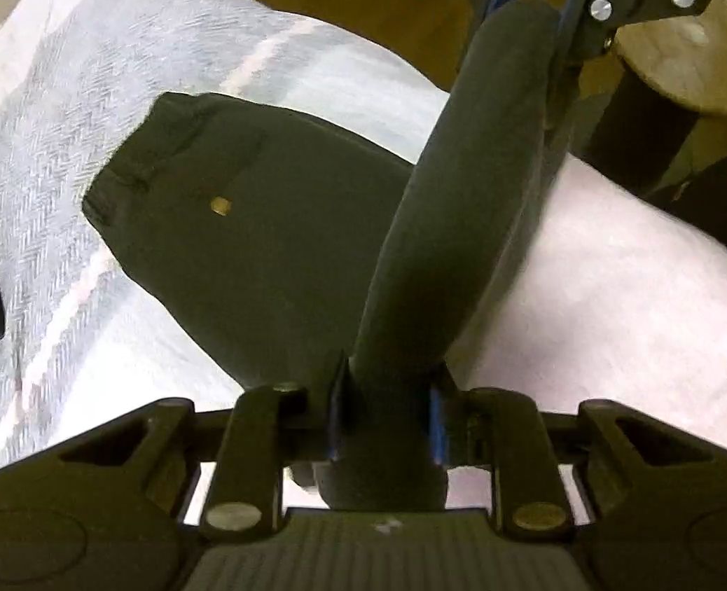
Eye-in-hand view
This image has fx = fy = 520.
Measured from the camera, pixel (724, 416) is 352mm away.
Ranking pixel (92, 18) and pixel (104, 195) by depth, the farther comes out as pixel (92, 18).
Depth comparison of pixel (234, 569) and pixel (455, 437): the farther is pixel (455, 437).
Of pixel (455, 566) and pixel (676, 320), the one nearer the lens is pixel (455, 566).
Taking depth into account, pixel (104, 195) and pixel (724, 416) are 569mm apart.
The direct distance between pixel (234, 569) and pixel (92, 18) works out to 732mm.
